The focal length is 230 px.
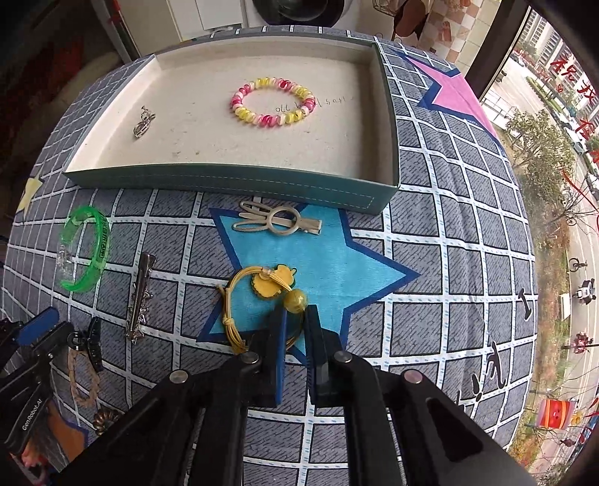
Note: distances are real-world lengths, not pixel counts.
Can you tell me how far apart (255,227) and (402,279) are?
0.10 metres

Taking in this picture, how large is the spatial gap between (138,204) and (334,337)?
0.17 m

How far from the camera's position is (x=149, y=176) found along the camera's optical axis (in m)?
0.13

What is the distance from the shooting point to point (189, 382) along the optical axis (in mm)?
65

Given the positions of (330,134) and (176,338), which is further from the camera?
(330,134)

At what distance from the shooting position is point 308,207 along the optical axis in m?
0.14

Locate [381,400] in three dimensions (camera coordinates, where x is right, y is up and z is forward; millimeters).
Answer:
(27, -44, 56)

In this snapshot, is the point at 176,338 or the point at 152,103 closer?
the point at 176,338

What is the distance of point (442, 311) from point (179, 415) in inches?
5.96

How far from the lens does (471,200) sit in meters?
0.14

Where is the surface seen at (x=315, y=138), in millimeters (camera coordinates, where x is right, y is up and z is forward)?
(16, 86, 154)

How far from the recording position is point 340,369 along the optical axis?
7.4cm

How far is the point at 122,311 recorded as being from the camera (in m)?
0.13

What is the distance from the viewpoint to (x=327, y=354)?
84 millimetres

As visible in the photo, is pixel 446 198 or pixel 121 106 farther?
pixel 121 106

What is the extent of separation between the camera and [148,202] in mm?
149

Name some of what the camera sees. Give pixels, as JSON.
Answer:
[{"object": "large window", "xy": [553, 149]}]

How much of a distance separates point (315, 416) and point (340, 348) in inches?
2.44
